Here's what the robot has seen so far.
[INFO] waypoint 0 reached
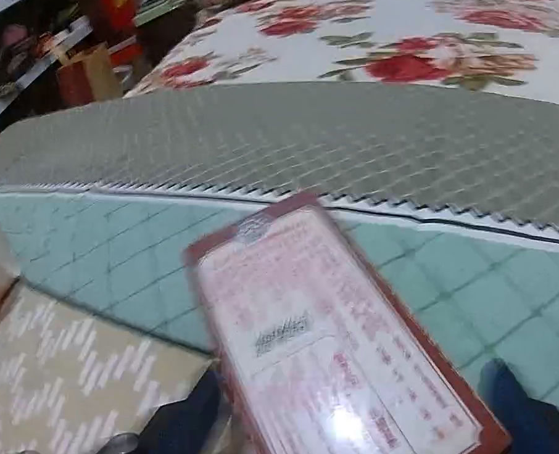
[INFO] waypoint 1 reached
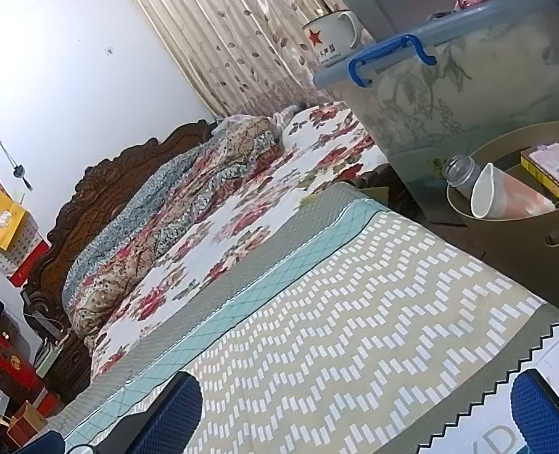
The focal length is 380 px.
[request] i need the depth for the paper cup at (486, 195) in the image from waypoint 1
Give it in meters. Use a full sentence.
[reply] The paper cup at (486, 195) in the image from waypoint 1 is at a depth of 0.336 meters.
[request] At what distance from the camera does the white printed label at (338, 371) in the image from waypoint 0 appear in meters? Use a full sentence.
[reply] In camera coordinates, the white printed label at (338, 371) in the image from waypoint 0 has a depth of 0.100 meters.
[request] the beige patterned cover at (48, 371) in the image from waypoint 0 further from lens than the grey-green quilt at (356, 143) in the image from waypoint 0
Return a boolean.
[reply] False
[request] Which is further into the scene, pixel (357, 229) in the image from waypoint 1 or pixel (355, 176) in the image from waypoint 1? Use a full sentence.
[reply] Between pixel (357, 229) in the image from waypoint 1 and pixel (355, 176) in the image from waypoint 1, the object deeper in the scene is pixel (355, 176) in the image from waypoint 1.
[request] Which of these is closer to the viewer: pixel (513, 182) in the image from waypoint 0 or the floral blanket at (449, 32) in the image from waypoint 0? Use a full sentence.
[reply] Weighing pixel (513, 182) in the image from waypoint 0 against the floral blanket at (449, 32) in the image from waypoint 0 for camera distance, the nearer is pixel (513, 182) in the image from waypoint 0.
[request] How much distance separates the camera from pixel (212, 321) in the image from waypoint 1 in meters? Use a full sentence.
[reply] In camera coordinates, pixel (212, 321) in the image from waypoint 1 has a depth of 0.528 meters.
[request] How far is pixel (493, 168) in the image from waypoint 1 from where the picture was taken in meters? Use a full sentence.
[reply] The estimated depth of pixel (493, 168) in the image from waypoint 1 from the camera is 0.352 meters.
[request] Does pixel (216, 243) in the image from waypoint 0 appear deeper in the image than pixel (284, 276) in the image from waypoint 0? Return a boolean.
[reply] True
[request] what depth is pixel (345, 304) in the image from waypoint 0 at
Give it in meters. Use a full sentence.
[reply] Pixel (345, 304) in the image from waypoint 0 sits 0.115 meters from the camera.
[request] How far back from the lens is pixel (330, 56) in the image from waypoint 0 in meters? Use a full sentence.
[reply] Pixel (330, 56) in the image from waypoint 0 lies at roughly 0.511 meters from the camera.
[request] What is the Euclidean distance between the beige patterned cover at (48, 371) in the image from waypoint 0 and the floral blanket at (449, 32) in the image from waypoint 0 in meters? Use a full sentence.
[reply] distance from the beige patterned cover at (48, 371) in the image from waypoint 0 to the floral blanket at (449, 32) in the image from waypoint 0 is roughly 0.643 meters
